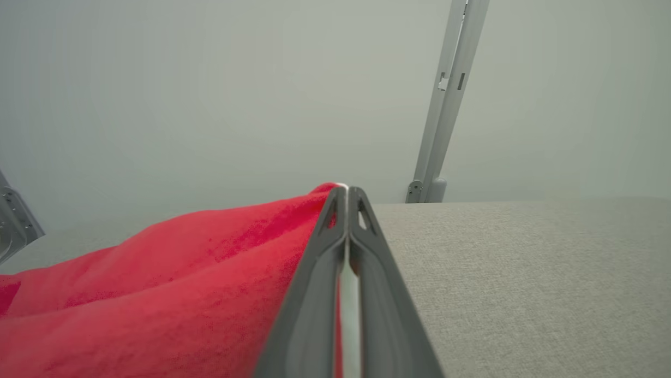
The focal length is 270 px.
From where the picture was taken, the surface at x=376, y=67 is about 20.9 inches away.
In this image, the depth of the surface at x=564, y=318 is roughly 9.1 inches.
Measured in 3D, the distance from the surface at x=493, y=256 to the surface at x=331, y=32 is 17.9 inches.
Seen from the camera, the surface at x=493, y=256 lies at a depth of 11.6 inches.
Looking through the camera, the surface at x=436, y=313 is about 9.1 inches away.
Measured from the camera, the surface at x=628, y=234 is 13.5 inches away.
